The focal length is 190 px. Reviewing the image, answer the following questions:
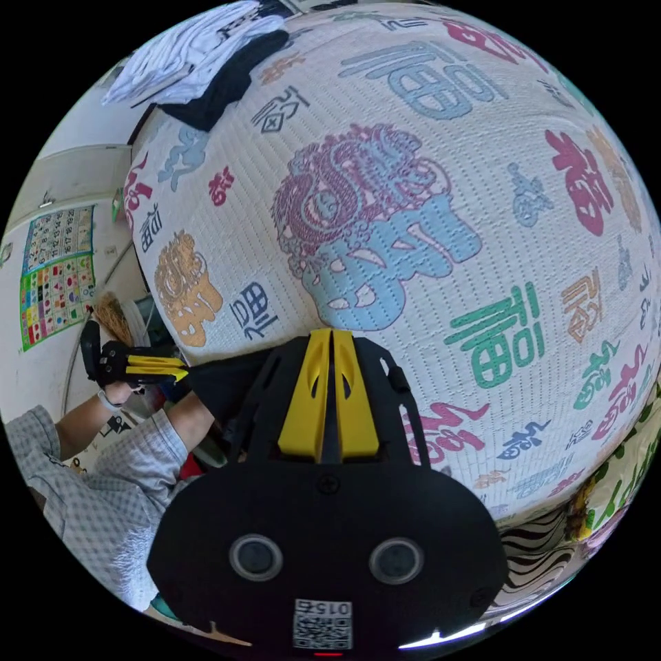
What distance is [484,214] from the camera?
10.6cm

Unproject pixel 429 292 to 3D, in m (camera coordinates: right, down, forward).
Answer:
(0.079, -0.034, 0.143)

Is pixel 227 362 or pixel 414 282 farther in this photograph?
pixel 227 362

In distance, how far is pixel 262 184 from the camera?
0.495 ft

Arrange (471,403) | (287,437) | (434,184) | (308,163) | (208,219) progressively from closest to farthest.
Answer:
1. (287,437)
2. (434,184)
3. (308,163)
4. (471,403)
5. (208,219)

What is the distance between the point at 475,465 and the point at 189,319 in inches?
18.46

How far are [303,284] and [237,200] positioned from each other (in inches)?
4.86

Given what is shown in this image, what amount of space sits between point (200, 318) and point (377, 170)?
285 mm

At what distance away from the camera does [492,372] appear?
143mm

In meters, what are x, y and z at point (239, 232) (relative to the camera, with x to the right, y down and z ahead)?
(-0.099, -0.111, 0.178)

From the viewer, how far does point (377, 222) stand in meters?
0.137

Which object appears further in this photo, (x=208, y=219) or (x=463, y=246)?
(x=208, y=219)

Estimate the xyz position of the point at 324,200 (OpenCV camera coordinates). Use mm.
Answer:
(-6, -115, 142)

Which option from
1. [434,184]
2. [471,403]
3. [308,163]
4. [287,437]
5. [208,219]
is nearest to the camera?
[287,437]

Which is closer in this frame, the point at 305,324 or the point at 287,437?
the point at 287,437

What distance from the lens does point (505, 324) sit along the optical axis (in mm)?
127

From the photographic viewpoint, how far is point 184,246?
0.213m

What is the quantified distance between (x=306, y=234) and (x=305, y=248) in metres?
0.013

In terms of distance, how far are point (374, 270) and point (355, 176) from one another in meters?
0.083

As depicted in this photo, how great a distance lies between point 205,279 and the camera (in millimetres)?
218

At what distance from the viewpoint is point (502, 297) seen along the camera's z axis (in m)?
0.122

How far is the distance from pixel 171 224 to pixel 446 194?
1.172ft

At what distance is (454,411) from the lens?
0.551ft
